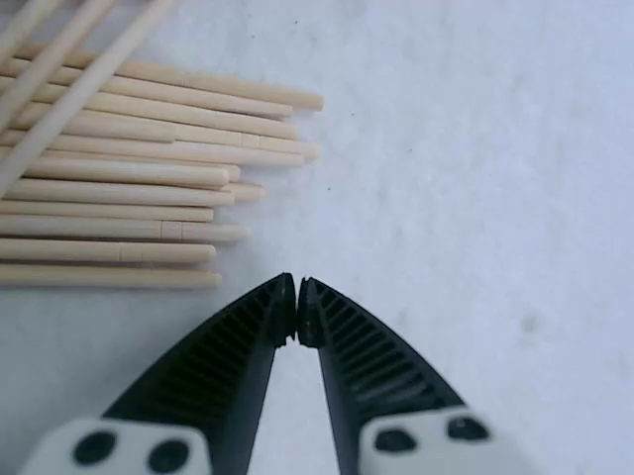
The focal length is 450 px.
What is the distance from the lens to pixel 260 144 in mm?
147

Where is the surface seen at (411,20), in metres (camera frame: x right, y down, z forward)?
(0.039, -0.082, 0.176)

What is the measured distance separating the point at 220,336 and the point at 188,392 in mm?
19

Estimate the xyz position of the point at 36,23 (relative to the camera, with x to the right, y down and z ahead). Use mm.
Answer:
(-79, -59, 129)

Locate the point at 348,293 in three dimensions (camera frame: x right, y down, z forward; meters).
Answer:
(0.013, 0.022, 0.155)

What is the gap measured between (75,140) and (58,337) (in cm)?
5.7

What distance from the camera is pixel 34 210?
0.12 m

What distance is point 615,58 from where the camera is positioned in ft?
0.67

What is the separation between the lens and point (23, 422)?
4.90 inches

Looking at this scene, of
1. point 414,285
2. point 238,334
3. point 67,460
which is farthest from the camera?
point 414,285

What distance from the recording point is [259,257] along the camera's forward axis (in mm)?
148

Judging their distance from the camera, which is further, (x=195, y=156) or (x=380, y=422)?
(x=195, y=156)

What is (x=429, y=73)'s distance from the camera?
6.89 inches

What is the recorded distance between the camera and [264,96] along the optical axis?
0.15 meters

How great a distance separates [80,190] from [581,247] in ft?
0.61

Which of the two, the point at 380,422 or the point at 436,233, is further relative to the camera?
the point at 436,233

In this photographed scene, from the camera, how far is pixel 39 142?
122 mm

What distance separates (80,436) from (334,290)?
0.224 feet

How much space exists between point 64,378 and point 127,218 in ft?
0.16

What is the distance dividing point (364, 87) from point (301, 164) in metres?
0.04

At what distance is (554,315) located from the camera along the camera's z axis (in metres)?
0.18

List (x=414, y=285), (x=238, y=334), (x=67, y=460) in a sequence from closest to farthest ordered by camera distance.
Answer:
(x=67, y=460) < (x=238, y=334) < (x=414, y=285)

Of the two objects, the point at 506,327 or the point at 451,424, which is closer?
the point at 451,424
